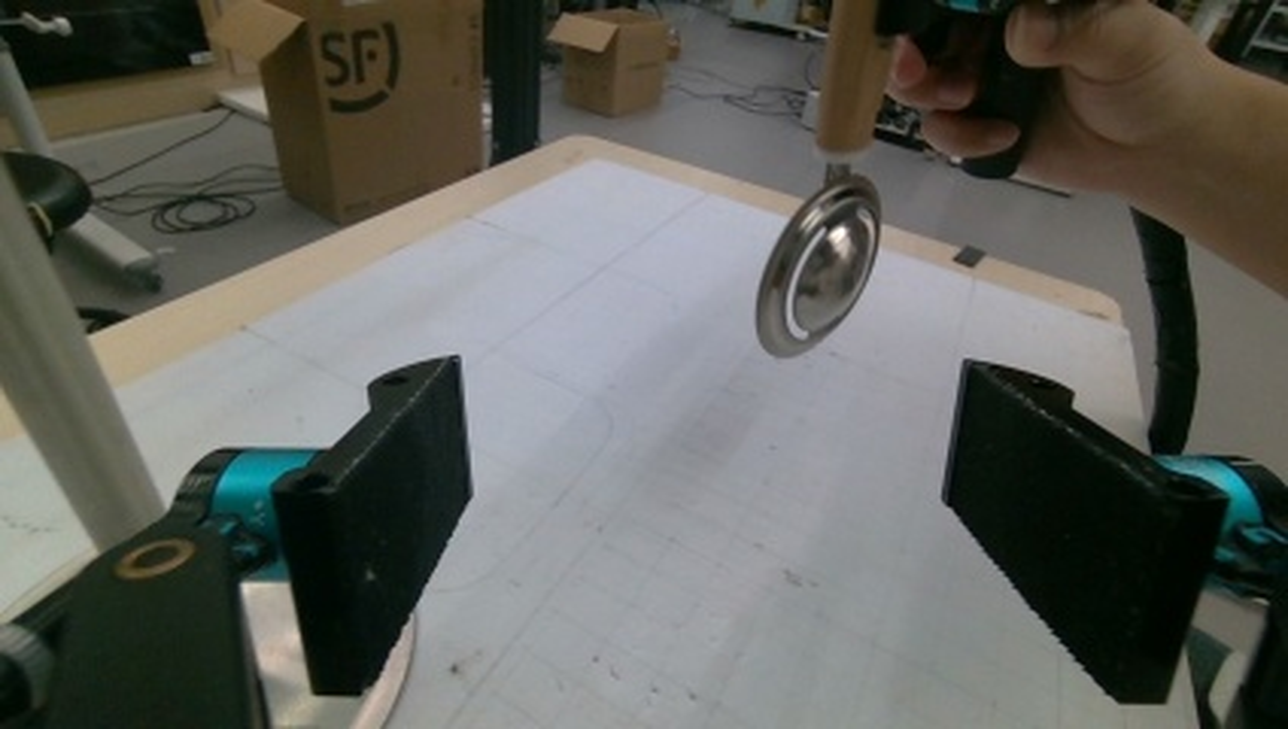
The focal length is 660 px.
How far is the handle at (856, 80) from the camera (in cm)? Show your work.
Physical size ≈ 1.8 cm
Edge pixels: (824, 76), (884, 85)
Size in pixels = sqrt((884 - 824)^2 + (85 - 76)^2) = 61 px
Distance = focal length * physical size / size in pixels = 660 * 1.8 / 61 = 19.5 cm
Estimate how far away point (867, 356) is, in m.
0.445
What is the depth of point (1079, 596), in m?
0.073
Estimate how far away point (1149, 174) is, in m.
0.272
